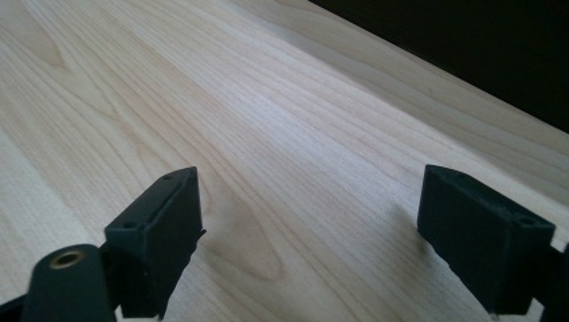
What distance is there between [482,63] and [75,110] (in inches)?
7.33

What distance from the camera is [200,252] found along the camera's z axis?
106 millimetres

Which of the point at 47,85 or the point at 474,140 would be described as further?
the point at 47,85

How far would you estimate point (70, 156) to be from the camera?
0.419 feet

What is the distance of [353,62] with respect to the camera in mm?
142

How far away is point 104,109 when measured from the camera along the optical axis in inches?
5.44

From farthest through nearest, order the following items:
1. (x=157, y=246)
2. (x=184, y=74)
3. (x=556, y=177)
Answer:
(x=184, y=74) → (x=556, y=177) → (x=157, y=246)

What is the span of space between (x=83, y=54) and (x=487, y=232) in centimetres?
19.3

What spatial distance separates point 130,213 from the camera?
2.57 inches

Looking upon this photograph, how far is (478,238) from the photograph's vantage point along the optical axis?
0.067 meters

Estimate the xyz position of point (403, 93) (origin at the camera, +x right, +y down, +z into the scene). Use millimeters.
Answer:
(54, -31, 133)

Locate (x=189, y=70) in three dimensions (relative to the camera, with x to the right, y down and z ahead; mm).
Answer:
(-47, -45, 146)

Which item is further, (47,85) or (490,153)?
(47,85)

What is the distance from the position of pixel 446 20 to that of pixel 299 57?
65 mm

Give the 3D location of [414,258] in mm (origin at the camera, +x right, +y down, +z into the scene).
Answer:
(45, 34, 101)

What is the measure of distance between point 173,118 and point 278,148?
51 mm

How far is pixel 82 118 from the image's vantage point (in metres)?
0.136

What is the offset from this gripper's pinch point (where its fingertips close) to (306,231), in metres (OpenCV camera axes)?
(-0.001, 0.019, -0.005)

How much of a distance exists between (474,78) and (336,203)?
3.41 inches

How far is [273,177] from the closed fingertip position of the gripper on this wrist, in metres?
0.014

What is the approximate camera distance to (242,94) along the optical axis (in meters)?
0.137

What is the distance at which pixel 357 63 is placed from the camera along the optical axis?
142 millimetres

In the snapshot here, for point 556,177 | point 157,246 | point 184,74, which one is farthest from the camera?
point 184,74

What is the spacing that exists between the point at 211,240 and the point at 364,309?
5.8 centimetres

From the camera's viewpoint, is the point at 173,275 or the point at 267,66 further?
the point at 267,66

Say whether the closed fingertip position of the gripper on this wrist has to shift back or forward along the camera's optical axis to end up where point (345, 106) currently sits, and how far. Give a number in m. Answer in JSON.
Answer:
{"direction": "forward", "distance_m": 0.019}

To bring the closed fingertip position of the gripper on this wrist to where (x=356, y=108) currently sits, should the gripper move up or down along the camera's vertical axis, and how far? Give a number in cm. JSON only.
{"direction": "up", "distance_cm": 3.0}
